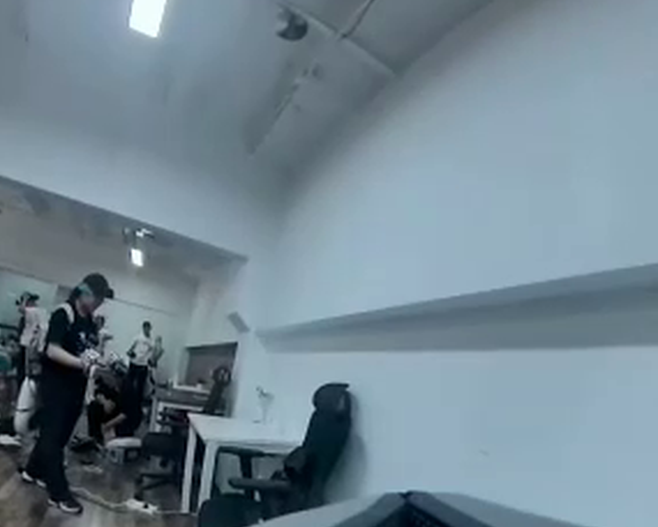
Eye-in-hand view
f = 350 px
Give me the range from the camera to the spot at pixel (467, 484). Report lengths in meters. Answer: 0.946
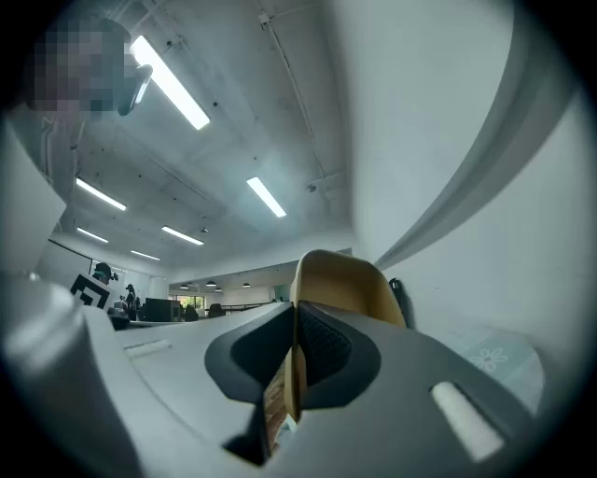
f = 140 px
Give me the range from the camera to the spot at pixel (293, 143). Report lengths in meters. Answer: 1.983
